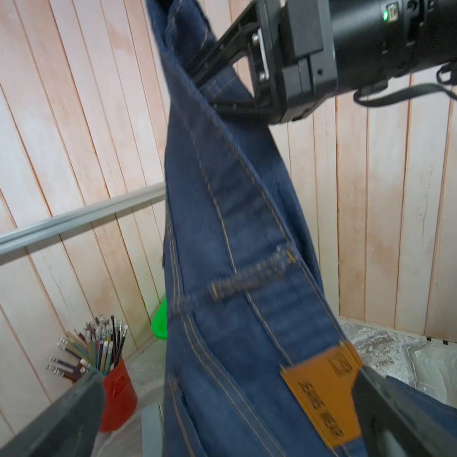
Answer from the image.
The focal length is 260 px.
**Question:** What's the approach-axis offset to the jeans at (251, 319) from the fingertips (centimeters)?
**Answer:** 7.9 centimeters

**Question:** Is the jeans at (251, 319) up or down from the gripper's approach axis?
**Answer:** down

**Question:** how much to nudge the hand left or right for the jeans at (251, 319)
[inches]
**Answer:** 0.7 inches to the right

